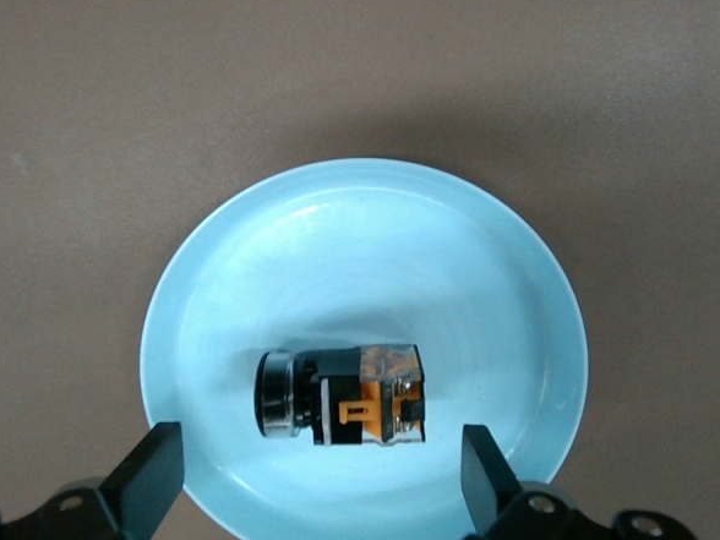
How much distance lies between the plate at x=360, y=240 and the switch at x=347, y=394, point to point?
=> It's about 0.061 meters.
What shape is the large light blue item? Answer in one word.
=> Round
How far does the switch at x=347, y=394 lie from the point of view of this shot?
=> The switch at x=347, y=394 sits about 0.180 meters away.
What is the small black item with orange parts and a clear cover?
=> An electrical push-button or rotary switch
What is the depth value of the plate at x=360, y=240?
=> About 0.195 meters from the camera.
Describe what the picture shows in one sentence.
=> A black and orange electrical switch part lies on a light blue plate on a brown surface, with two black gripper fingers at the bottom edge.
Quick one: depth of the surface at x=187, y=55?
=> Close to 0.187 meters.
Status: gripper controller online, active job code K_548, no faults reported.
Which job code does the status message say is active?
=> The active job code is K_548.
